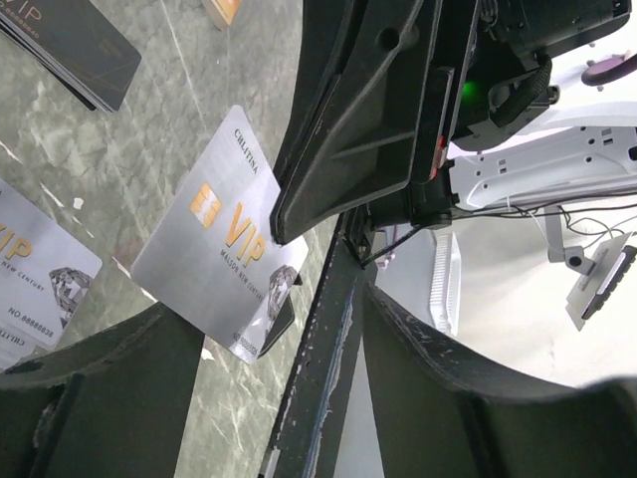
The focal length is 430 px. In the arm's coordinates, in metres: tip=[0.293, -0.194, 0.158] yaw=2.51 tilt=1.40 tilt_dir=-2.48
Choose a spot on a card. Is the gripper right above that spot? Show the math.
Card: at (1, 261)
Spot straight below the gripper: (259, 295)
Gap right in the picture ≈ -0.033 m
Gap up in the picture ≈ 0.024 m
Picture right, in the arm's axes = (cos(yaw), sin(yaw)) = (cos(2.51), sin(2.51)) = (-0.807, 0.590)
Picture up, in the arm's axes = (-sin(yaw), cos(yaw)) = (-0.590, -0.807)
Move = gap right × picture right + gap up × picture up = -0.033 × (-0.807, 0.590) + 0.024 × (-0.590, -0.807) = (0.012, -0.039) m
New position = tip + move = (0.293, -0.194) + (0.012, -0.039) = (0.305, -0.233) m
Distance to move = √(0.012² + (-0.039)²) = 0.041 m
Lined up (within 0.02 m)? 0.041 ≥ 0.02, so no
